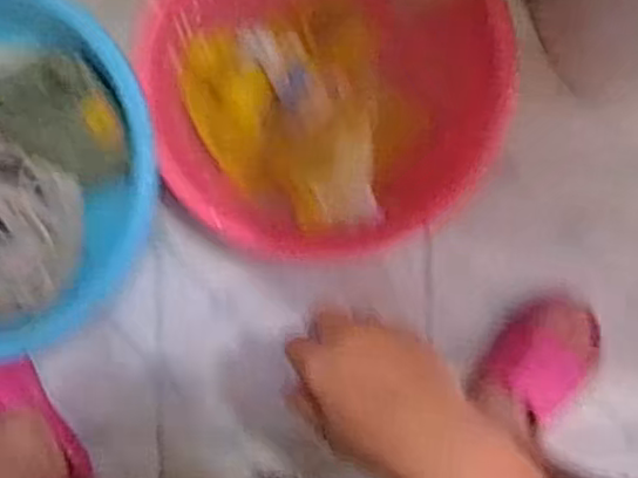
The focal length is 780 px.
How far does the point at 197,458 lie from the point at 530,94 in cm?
53.7

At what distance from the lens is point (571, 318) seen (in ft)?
2.702

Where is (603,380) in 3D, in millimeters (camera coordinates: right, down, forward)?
(302, 151, 846)

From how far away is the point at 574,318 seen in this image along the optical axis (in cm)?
82.4

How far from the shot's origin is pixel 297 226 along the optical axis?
814 mm

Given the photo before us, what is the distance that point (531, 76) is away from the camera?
0.842 metres

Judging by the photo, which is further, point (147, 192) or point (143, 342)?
point (143, 342)

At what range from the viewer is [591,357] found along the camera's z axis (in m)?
0.841

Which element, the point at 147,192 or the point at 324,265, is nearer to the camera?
the point at 147,192

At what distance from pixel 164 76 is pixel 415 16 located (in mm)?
257

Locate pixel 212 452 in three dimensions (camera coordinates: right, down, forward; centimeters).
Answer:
(-11.9, 24.0, 86.6)

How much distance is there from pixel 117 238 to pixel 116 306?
0.077 metres

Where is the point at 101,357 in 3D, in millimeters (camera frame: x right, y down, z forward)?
(-240, 131, 848)

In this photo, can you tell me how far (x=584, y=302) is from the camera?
835mm

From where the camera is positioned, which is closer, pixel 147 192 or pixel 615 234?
pixel 147 192

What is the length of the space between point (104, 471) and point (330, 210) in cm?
38.0

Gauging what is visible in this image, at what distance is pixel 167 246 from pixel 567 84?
45.7cm

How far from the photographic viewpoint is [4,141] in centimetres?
80.3

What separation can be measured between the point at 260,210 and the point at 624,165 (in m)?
0.385

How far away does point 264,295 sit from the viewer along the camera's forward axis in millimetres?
855

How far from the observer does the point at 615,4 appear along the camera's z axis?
816 millimetres
